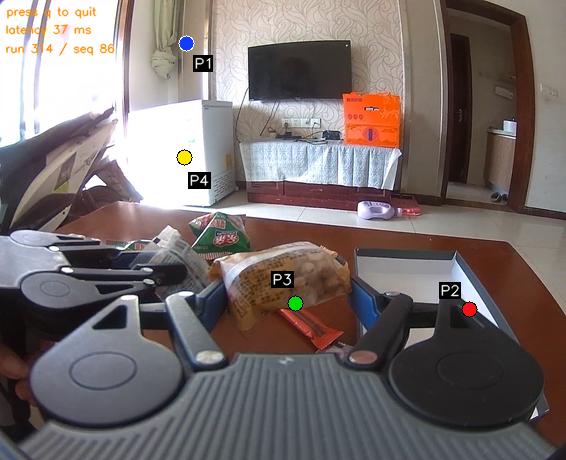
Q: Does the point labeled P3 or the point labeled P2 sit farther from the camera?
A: the point labeled P3
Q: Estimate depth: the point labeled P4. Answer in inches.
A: 79.7 inches
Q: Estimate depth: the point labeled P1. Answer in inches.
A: 91.1 inches
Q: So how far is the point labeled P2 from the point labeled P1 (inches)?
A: 126.8 inches
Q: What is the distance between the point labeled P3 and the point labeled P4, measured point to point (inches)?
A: 84.9 inches
